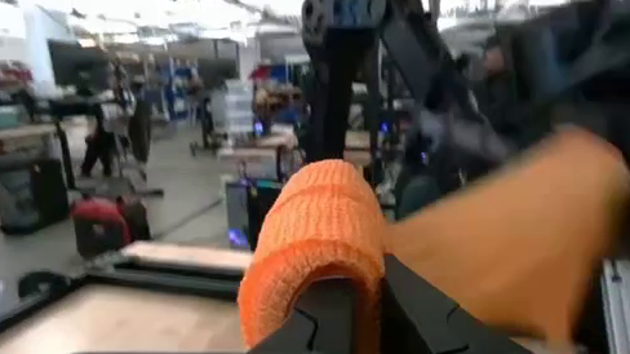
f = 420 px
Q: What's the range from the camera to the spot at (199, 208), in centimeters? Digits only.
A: 371
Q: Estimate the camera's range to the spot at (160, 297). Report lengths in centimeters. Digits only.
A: 63
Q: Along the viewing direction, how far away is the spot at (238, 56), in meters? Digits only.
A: 4.63
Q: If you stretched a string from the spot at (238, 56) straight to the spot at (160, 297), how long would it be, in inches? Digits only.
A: 169
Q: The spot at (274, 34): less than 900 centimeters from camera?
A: Yes.
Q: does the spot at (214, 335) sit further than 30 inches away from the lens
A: No.
